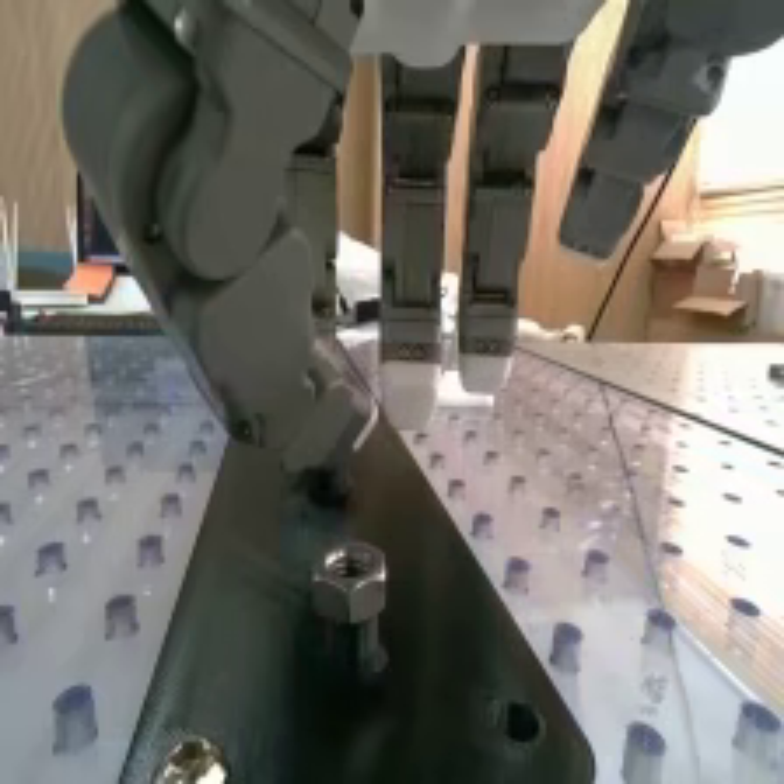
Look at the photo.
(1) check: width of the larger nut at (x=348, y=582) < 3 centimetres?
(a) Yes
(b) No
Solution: a
